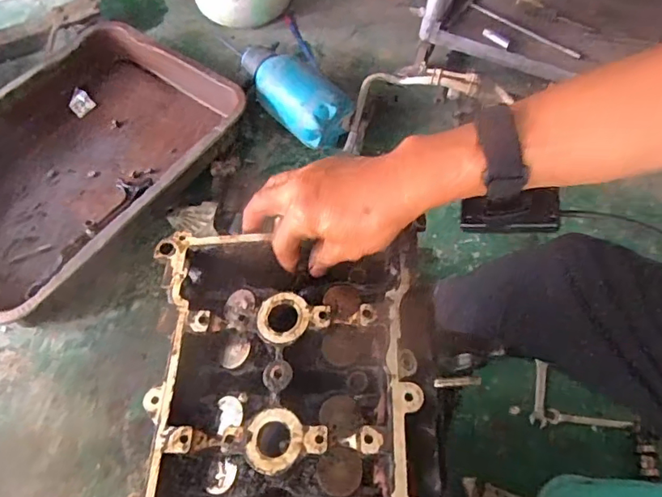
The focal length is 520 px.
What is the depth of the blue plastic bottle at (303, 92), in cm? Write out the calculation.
Opposite edges: (245, 50), (343, 136)
True span: about 27.6 cm
Span in pixels = sqrt((343 - 245)^2 + (136 - 50)^2) = 130 px
Depth = focal length * true span / span in pixels = 520 * 27.6 / 130 = 110.4 cm
